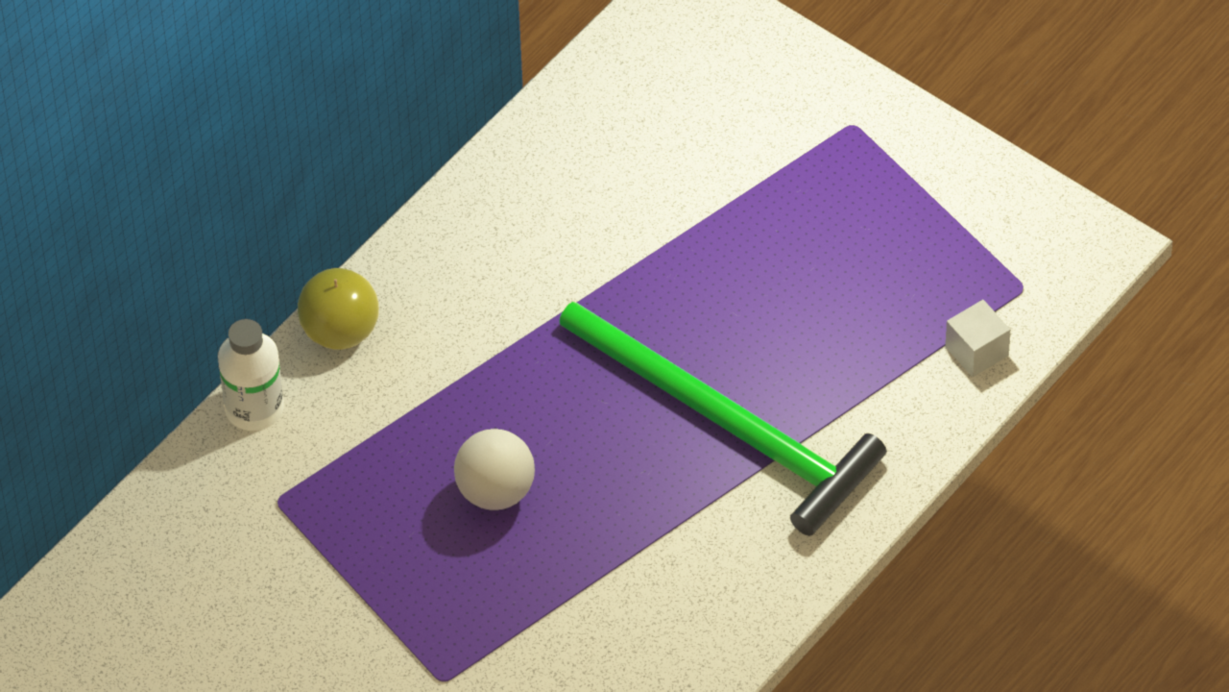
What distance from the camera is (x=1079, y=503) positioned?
19.464 feet

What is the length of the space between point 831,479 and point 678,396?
170 mm

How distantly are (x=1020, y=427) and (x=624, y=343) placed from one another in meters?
1.089

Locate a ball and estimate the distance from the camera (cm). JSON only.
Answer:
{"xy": [494, 469], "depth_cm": 487.0}

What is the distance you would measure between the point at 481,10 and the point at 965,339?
80.9 centimetres

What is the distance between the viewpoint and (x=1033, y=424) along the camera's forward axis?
5993 millimetres

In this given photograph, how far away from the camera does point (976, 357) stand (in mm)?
4980

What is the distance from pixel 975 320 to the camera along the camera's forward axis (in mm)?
4988

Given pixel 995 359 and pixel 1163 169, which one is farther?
pixel 1163 169

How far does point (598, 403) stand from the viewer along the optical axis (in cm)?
499.0

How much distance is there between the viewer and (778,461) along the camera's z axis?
4937 mm

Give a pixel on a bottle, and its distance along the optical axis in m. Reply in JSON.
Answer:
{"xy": [251, 377], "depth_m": 4.916}

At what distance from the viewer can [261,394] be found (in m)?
4.939

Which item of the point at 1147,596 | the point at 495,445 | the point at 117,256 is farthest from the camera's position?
the point at 1147,596

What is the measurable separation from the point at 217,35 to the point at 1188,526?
4.434ft

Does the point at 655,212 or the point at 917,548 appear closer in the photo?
the point at 655,212

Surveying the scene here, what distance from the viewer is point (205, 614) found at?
486.8 centimetres

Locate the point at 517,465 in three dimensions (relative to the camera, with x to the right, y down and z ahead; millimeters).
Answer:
(-87, 106, 4877)

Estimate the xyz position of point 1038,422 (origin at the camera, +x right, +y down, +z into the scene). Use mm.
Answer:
(463, 83, 5995)
